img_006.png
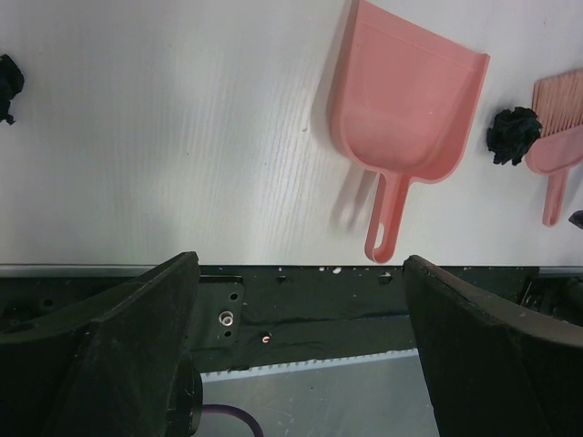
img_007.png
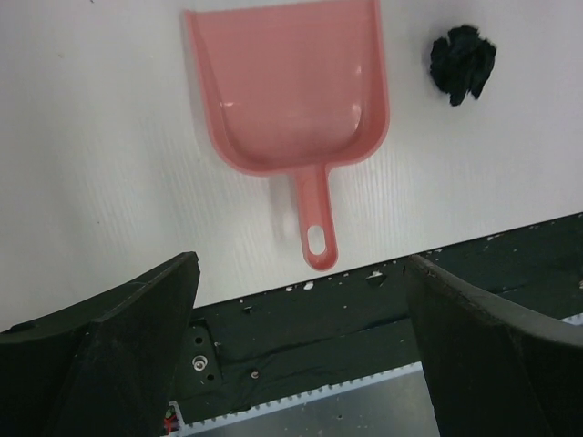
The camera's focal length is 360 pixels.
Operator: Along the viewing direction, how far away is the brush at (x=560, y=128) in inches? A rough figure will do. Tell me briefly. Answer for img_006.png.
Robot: From where the picture was taken, the brush at (x=560, y=128) is about 16 in away.
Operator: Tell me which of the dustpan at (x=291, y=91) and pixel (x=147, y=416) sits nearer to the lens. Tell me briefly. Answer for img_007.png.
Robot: Between the dustpan at (x=291, y=91) and pixel (x=147, y=416), the lens is nearest to pixel (x=147, y=416).
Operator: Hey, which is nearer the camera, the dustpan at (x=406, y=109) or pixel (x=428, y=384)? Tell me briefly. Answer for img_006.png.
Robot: Comparing the dustpan at (x=406, y=109) with pixel (x=428, y=384), the nearer to the camera is pixel (x=428, y=384).
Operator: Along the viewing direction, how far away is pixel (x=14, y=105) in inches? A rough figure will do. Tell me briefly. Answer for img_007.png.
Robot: Looking through the camera, pixel (x=14, y=105) is about 10 in away.
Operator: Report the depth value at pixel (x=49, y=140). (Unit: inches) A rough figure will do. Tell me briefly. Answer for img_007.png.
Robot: Pixel (x=49, y=140) sits 10 in from the camera.
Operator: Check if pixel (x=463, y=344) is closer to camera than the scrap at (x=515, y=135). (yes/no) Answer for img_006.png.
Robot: yes
